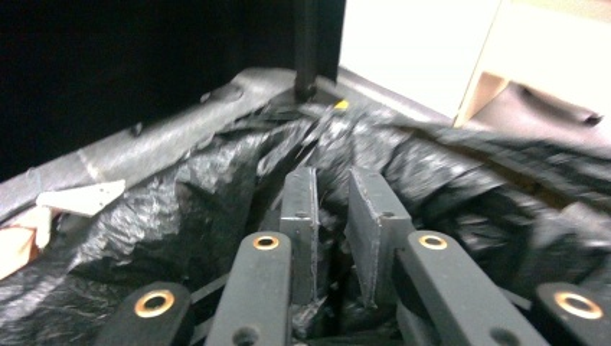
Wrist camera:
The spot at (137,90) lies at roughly 124.8 centimeters from the camera.
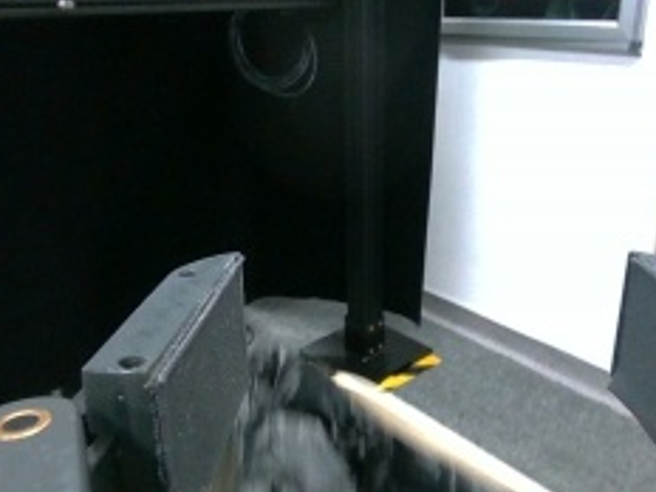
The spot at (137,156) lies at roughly 142.4 centimeters from the camera.
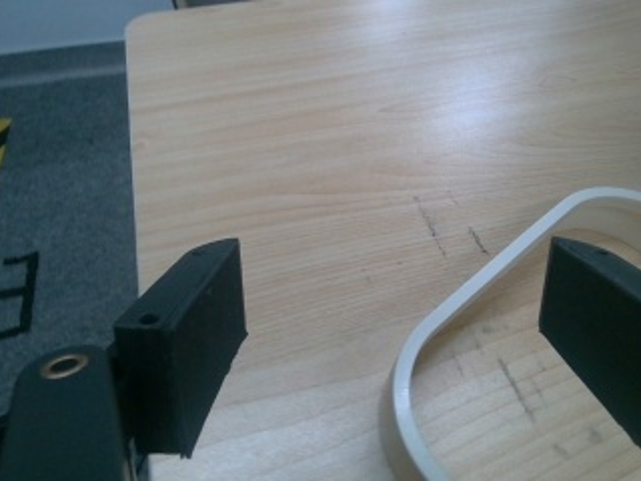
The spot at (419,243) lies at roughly 22.5 centimeters from the camera.
